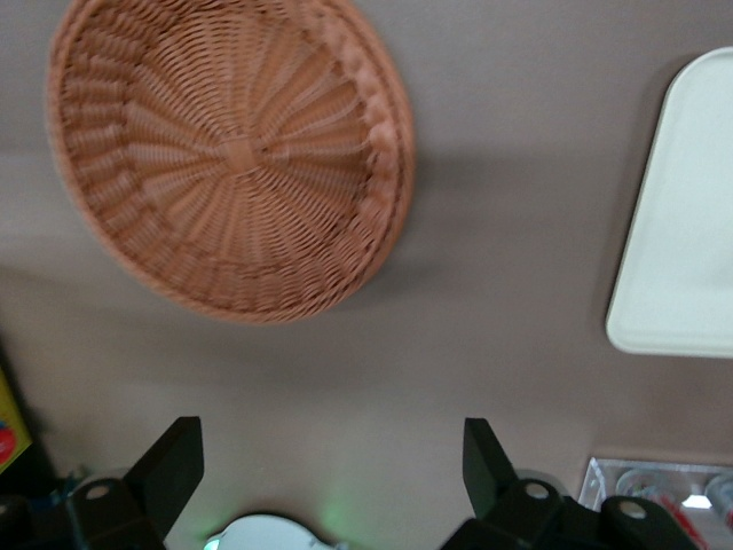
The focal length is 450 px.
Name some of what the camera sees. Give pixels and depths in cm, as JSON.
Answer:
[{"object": "round reddish-brown wicker bowl", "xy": [229, 155], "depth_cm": 38.7}, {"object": "brown counter", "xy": [481, 229], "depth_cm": 40.8}]

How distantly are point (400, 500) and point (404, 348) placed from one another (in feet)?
0.765

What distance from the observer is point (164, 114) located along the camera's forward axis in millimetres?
379

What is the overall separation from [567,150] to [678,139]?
8.6cm

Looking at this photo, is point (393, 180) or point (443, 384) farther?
point (443, 384)

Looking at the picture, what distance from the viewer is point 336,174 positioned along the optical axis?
386 millimetres

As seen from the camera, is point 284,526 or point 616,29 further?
point 284,526

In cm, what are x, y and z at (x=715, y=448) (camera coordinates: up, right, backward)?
(-18.5, 38.2, -48.9)

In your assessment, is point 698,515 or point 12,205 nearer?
point 12,205

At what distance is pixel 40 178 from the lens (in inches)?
16.86

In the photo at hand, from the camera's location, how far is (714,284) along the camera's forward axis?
408 mm

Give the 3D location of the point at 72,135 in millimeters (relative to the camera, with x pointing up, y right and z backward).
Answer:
(118, -241, -358)

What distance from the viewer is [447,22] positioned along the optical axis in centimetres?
34.0

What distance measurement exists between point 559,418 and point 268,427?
0.339 m

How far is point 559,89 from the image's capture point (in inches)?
13.89

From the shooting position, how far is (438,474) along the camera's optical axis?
0.547 metres

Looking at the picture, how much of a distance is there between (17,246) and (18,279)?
0.040m

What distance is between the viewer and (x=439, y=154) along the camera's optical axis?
38.3 cm
